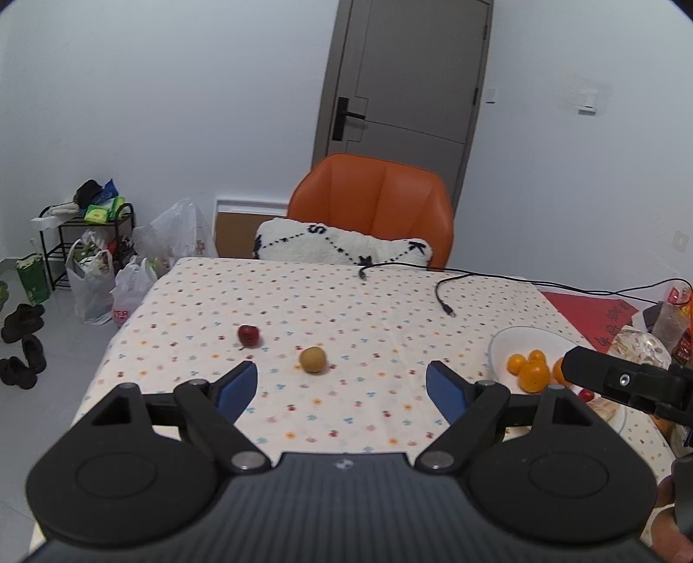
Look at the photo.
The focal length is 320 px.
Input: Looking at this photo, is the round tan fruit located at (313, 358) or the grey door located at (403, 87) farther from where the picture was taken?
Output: That would be the grey door.
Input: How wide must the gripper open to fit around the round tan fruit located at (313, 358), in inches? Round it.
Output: About 1 in across.
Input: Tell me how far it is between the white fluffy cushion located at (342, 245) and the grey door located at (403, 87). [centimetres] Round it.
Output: Looks like 116 cm.
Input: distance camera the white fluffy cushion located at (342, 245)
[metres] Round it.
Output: The white fluffy cushion located at (342, 245) sits about 0.84 m away.
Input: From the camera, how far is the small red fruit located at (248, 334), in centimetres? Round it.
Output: It's roughly 33 cm from the lens.
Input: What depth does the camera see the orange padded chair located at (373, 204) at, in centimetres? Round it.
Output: It's 93 cm away.
